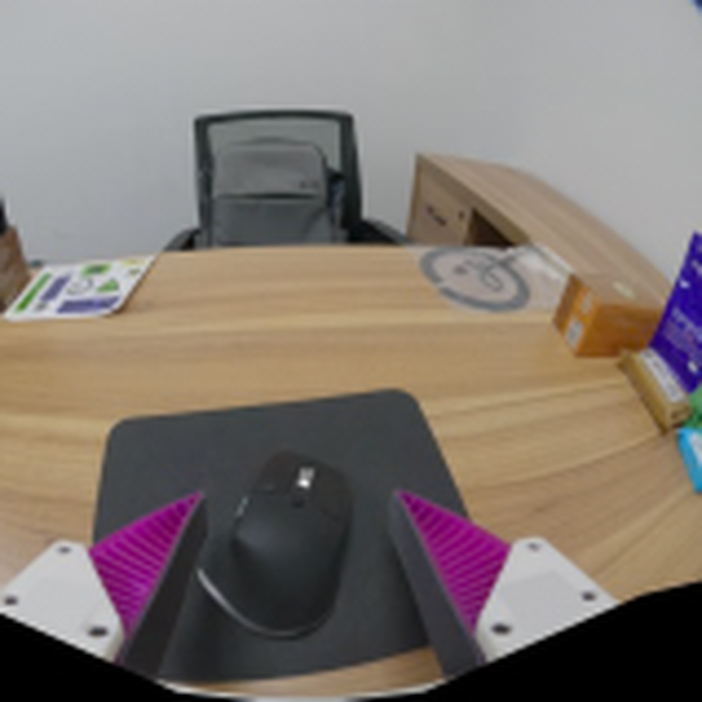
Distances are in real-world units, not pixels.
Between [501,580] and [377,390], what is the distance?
0.243 m

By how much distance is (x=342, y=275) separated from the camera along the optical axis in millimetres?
477

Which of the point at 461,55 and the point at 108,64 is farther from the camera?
the point at 461,55

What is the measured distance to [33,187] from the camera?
3.858 feet

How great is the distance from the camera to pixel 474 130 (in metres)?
1.444

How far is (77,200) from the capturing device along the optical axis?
1.296 metres

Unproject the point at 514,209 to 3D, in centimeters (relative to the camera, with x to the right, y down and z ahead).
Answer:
(39.8, -33.2, 81.9)

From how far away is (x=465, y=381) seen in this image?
35.3 centimetres

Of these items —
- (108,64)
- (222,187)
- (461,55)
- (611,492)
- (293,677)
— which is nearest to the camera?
(293,677)

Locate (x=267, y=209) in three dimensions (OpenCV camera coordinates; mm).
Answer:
(-182, -320, 818)

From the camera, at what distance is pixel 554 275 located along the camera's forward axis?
55.1cm

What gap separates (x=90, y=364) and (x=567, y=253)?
2.576ft

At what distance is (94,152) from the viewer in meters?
1.192

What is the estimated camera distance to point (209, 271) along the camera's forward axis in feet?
1.513

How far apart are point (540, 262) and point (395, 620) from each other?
1.890ft

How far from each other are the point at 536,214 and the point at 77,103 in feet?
5.606

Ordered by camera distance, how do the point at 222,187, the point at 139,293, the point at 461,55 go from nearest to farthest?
the point at 139,293, the point at 222,187, the point at 461,55

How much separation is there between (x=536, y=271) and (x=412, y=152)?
117.6cm

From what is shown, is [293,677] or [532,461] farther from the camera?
[532,461]

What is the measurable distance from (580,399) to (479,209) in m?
0.659

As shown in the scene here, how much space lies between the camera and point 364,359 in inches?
14.20

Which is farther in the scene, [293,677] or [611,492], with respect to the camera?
[611,492]

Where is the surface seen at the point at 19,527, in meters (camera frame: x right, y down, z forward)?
(-0.234, 0.131, 0.177)
